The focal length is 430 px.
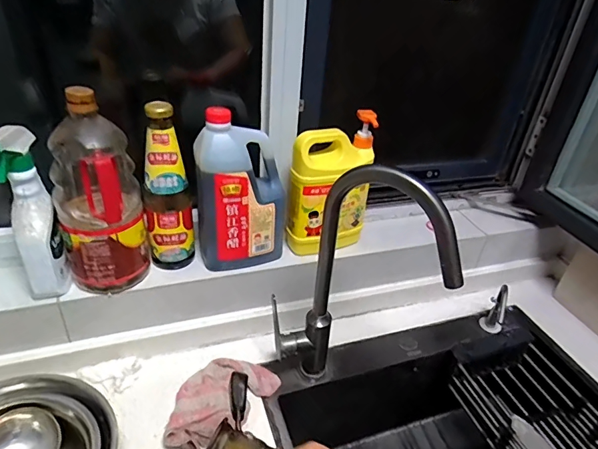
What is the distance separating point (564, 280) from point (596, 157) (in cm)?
26.3

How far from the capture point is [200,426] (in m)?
0.605

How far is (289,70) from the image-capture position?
2.254 ft

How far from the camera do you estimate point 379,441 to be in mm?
833

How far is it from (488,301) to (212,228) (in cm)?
58.7

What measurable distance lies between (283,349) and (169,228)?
25.9cm

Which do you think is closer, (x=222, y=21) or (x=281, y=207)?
(x=281, y=207)

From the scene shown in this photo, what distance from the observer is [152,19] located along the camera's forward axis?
132.5 centimetres

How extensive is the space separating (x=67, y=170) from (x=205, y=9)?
100.2cm

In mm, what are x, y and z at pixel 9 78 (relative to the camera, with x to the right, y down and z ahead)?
(-1246, -628, 1907)

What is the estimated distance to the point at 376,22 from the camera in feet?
3.005

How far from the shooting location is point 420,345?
798mm

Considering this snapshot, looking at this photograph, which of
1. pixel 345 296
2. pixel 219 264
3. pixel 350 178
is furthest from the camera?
pixel 345 296

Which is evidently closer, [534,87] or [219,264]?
[219,264]

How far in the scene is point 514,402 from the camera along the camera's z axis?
2.599 feet

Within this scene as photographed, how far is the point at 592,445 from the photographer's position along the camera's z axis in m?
0.720

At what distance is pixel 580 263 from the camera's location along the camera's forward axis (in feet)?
2.648

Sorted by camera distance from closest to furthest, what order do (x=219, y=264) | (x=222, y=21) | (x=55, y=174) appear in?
(x=55, y=174) → (x=219, y=264) → (x=222, y=21)

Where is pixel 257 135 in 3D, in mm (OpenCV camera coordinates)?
(-65, -138, 674)

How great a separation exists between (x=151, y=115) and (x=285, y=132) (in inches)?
8.79

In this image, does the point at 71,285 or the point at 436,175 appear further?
the point at 436,175

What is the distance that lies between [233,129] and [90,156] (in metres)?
0.196

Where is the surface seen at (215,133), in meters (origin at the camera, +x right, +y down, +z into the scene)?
(-0.120, -0.131, 0.628)
